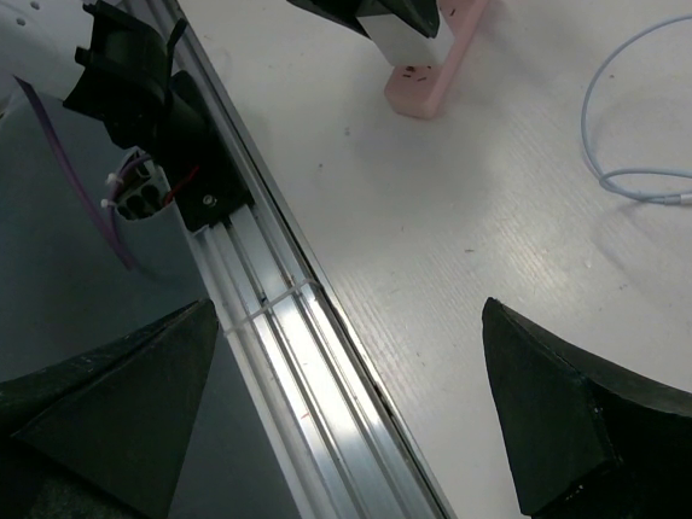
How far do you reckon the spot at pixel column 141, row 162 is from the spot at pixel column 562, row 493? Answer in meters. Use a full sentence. The distance of the spot at pixel column 141, row 162 from the spot at pixel column 562, row 493 is about 0.522 m.
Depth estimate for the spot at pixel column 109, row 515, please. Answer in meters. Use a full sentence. The distance between the camera and the spot at pixel column 109, row 515 comes out to 0.092 m.
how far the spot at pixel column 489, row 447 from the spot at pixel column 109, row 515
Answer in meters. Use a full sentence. The Euclidean distance from the spot at pixel column 489, row 447 to the spot at pixel column 109, row 515 measures 0.277 m.
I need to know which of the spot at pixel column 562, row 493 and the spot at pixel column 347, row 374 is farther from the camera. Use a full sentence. Of the pair the spot at pixel column 562, row 493 and the spot at pixel column 347, row 374, the one farther out is the spot at pixel column 347, row 374.
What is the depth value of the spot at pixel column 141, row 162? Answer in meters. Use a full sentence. The camera is separated from the spot at pixel column 141, row 162 by 0.515 m.
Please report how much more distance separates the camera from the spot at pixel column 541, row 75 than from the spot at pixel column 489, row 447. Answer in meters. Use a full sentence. Seen from the camera, the spot at pixel column 541, row 75 lies further off than the spot at pixel column 489, row 447 by about 0.070 m.
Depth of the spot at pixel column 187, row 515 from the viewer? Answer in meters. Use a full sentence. Looking through the camera, the spot at pixel column 187, row 515 is about 0.378 m away.
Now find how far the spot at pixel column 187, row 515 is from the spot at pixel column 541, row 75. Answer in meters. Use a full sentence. Between the spot at pixel column 541, row 75 and the spot at pixel column 187, row 515, the distance is 0.458 m.
